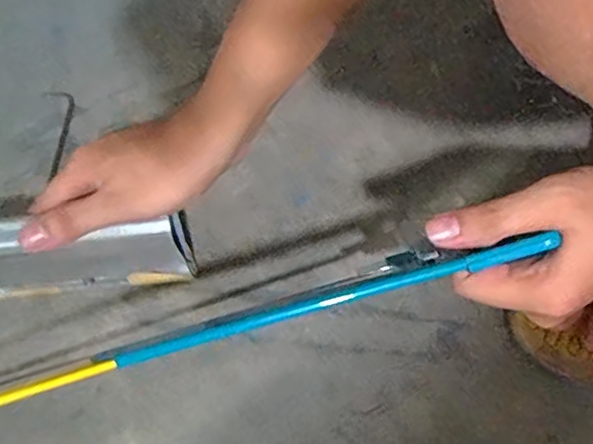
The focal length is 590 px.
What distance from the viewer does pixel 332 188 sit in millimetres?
457

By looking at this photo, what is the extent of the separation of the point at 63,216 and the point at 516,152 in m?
0.34

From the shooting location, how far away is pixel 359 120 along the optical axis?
1.590 ft

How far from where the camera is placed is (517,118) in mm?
478

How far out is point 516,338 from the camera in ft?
1.32

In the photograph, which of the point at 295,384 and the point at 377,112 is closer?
the point at 295,384

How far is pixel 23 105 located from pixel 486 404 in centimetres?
42.5

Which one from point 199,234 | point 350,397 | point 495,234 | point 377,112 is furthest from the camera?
point 377,112

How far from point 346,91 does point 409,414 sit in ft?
0.86

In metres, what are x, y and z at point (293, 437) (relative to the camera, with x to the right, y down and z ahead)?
(-0.002, 0.142, 0.389)

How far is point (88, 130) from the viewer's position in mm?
484

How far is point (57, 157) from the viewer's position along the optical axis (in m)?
0.47

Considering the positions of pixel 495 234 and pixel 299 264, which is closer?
pixel 495 234

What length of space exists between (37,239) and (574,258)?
289 mm

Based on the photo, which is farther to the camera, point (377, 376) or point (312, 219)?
point (312, 219)

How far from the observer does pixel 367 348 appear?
408 millimetres

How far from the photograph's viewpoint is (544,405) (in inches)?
15.33

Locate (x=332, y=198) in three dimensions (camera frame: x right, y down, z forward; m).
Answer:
(0.028, -0.018, 0.454)

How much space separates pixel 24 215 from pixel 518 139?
367 millimetres

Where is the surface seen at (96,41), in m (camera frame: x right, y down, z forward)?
(-0.181, -0.164, 0.527)

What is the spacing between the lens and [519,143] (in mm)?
469

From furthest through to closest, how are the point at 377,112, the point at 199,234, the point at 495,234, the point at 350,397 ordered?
the point at 377,112, the point at 199,234, the point at 350,397, the point at 495,234

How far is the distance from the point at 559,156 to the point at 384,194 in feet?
0.45
